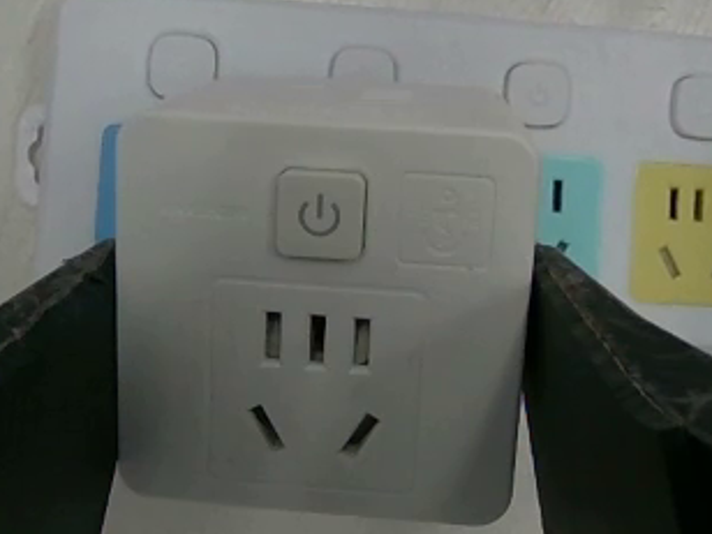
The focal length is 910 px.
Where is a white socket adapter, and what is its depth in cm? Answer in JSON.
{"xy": [327, 236], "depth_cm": 12.4}
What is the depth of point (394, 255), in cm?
12.4
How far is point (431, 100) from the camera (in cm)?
15.4
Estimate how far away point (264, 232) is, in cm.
12.5
